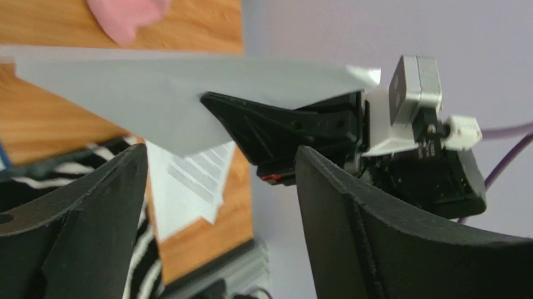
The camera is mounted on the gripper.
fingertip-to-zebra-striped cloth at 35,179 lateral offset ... Left by 23cm.
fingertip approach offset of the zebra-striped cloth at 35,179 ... 13cm.
